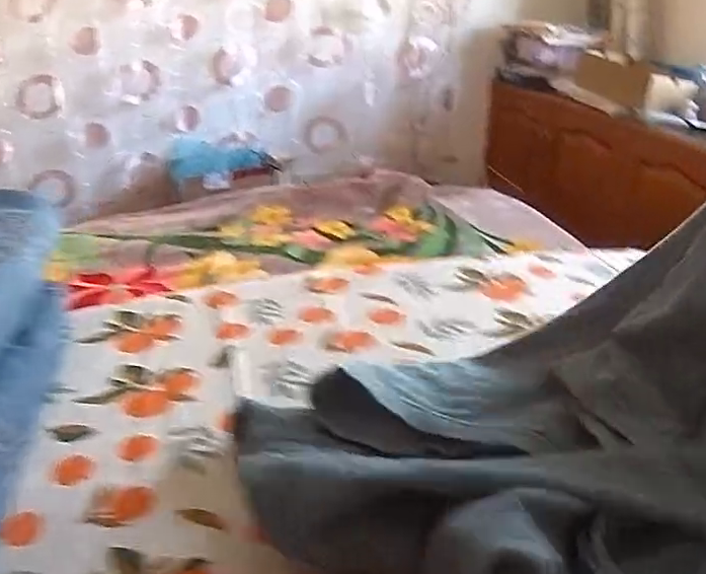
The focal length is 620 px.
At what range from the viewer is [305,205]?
1393 mm

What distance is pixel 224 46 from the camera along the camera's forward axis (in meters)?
1.991

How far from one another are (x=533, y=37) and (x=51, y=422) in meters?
2.174

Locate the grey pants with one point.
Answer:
[596, 414]

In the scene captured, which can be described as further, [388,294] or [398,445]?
[388,294]

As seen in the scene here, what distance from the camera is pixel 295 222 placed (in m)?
1.321

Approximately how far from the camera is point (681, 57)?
1.886 metres

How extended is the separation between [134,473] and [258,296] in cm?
17.9

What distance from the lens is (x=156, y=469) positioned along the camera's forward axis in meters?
0.271

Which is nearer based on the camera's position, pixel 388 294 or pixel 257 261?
pixel 388 294

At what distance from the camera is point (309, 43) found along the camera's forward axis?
2.062 m

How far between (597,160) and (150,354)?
69.97 inches

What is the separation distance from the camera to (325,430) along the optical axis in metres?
0.277

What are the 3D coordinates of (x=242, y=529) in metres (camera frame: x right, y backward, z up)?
(-0.046, -0.238, -0.096)

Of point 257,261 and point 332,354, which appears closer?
point 332,354

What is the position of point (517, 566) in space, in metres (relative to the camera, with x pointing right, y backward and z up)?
(0.048, -0.167, -0.081)

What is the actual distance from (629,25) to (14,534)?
229.4 cm

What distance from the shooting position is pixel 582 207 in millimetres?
1917
